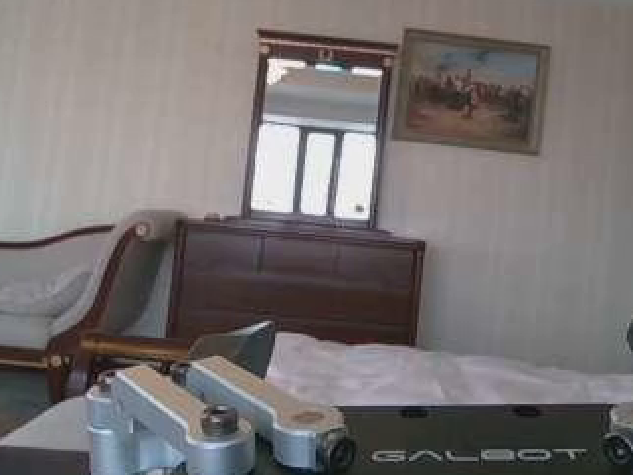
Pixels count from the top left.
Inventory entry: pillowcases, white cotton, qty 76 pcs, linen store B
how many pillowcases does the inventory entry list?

76 pcs

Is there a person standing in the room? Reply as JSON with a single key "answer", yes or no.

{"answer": "no"}

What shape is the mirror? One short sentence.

The mirror is rectangular.

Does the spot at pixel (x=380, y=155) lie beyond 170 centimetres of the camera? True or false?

True.

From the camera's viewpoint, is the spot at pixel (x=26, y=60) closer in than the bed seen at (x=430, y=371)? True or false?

False.

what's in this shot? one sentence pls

A room with pale wallpaper, dark wooden furniture, a mirror and a painting on the wall, with silver and black robot parts in the foreground.

